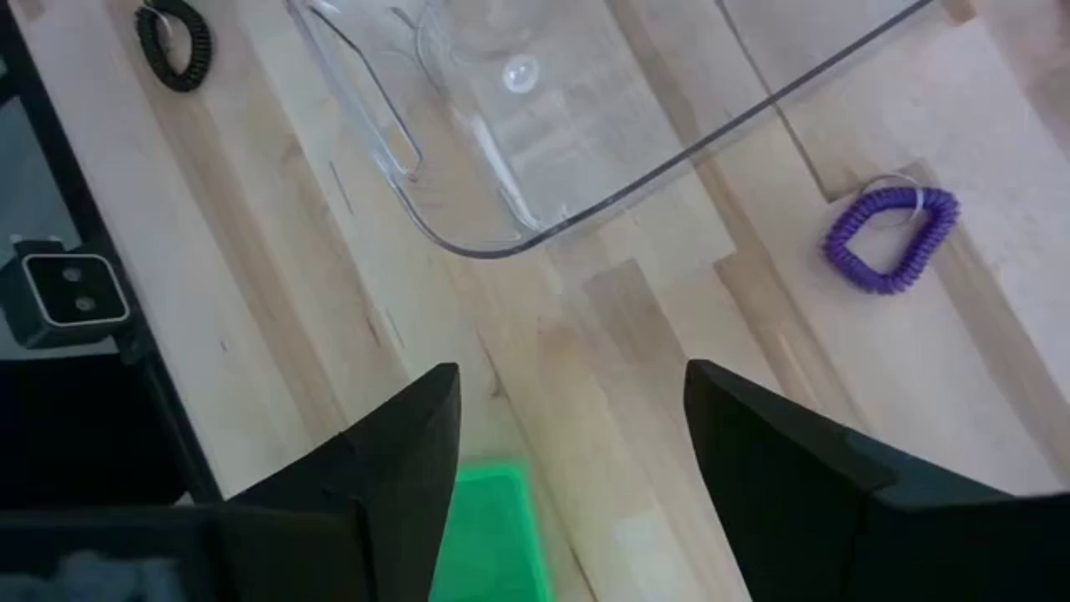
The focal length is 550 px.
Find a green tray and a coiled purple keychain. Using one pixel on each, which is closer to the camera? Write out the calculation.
Green tray: pixel (492, 566), depth ~ 27.0 cm
Coiled purple keychain: pixel (933, 201), depth ~ 23.0 cm
Comparison: 23.0 < 27.0
Closer: coiled purple keychain
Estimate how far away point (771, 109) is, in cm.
24.9
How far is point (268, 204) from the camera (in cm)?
30.7
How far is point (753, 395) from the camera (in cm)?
8.9
